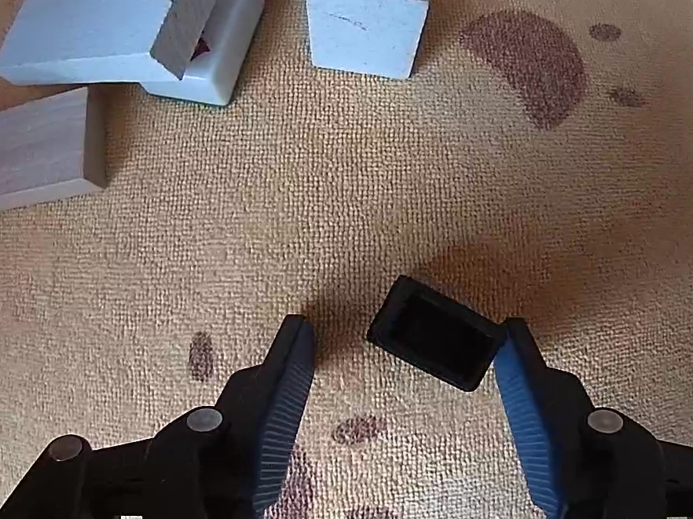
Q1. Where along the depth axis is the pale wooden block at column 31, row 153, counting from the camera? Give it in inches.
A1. 4.4 in.

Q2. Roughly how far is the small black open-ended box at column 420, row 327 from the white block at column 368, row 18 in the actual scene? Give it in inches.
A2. 3.0 in.

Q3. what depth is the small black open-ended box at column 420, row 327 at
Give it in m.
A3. 0.109 m.

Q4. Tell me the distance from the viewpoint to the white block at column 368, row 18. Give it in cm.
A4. 11.4 cm.

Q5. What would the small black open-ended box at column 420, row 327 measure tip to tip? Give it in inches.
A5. 1.1 in.

